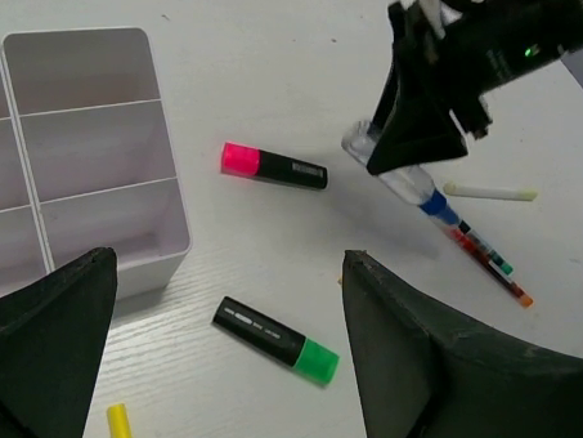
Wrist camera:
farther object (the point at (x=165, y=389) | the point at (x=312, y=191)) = point at (x=312, y=191)
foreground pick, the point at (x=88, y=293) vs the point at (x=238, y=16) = point at (x=88, y=293)
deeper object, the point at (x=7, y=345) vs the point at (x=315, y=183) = point at (x=315, y=183)
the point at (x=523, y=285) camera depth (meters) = 0.54
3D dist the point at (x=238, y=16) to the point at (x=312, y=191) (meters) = 0.24
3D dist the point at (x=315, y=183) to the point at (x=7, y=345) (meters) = 0.42
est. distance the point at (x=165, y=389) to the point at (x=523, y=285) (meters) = 0.38
